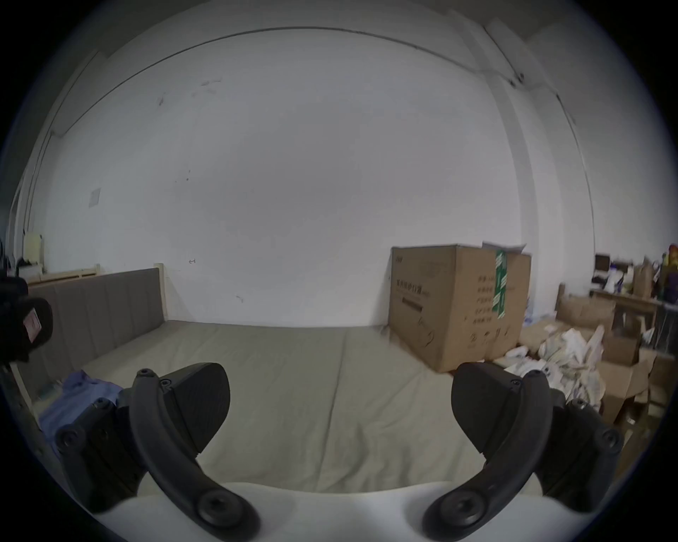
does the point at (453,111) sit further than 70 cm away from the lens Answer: Yes.
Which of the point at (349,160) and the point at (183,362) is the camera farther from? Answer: The point at (349,160) lies farther out.
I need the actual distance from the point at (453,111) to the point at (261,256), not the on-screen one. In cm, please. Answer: My estimate is 189.6 cm.
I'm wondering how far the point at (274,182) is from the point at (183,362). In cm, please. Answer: I'd say 104.6 cm.
